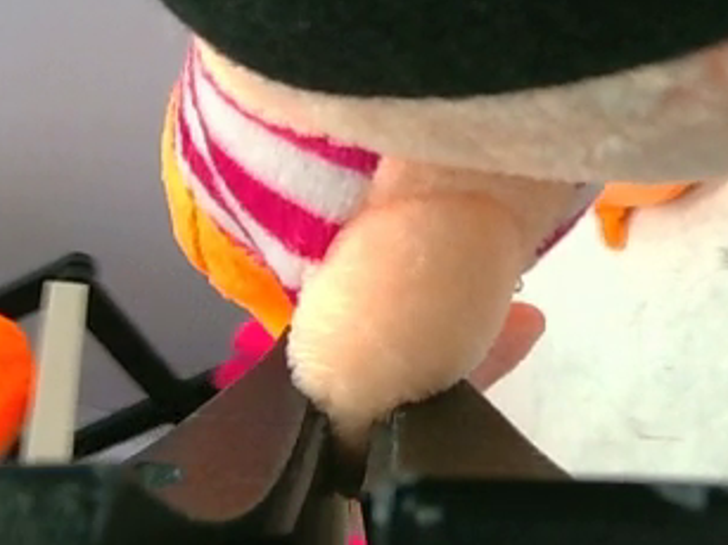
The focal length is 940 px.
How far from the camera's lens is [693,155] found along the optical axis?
79 millimetres

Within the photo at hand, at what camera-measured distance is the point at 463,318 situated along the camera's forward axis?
0.10 m

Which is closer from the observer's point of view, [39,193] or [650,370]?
[650,370]

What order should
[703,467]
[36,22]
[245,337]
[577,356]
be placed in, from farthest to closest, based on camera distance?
1. [245,337]
2. [36,22]
3. [577,356]
4. [703,467]

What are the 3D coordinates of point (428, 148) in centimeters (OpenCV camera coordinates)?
(0.6, -1.2, 8.7)

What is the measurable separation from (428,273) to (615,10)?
4.1 cm

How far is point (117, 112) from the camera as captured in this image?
2.046 ft

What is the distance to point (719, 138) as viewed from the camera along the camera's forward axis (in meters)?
0.08

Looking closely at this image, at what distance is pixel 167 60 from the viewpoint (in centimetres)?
60.2

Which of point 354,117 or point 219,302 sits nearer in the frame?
point 354,117

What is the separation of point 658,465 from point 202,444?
0.35 m

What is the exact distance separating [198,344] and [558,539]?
74.8 centimetres

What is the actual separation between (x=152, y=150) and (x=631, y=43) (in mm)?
611

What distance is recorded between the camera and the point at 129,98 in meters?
0.62

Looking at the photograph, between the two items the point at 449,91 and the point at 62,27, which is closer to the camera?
the point at 449,91

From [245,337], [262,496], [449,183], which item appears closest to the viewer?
[262,496]

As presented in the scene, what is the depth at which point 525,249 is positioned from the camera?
105 mm

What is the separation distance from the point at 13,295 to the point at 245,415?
57.3 cm

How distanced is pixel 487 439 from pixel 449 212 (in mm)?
26

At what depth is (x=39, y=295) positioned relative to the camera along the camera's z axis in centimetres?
62.4

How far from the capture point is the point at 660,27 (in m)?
0.06

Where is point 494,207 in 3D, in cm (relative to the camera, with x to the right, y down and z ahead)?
(1.4, -0.7, 10.1)

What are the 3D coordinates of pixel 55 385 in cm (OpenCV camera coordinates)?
(-17.0, 6.1, 53.0)
